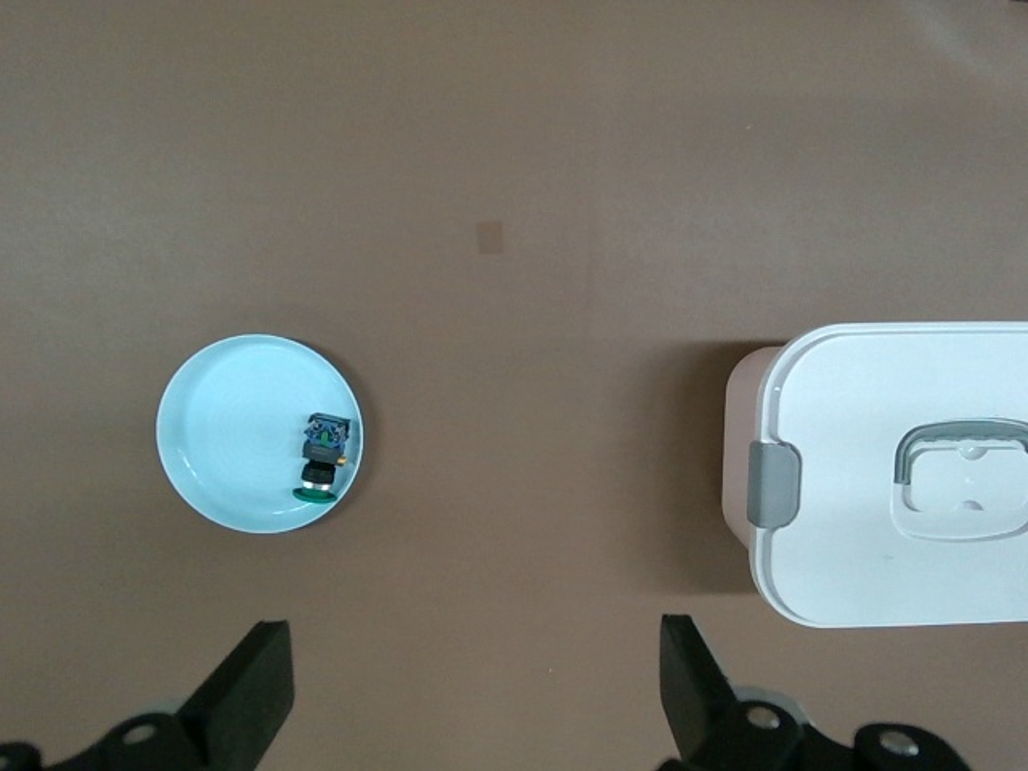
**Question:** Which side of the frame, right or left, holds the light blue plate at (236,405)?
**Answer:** left

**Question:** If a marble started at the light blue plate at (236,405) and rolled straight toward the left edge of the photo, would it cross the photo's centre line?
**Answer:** no

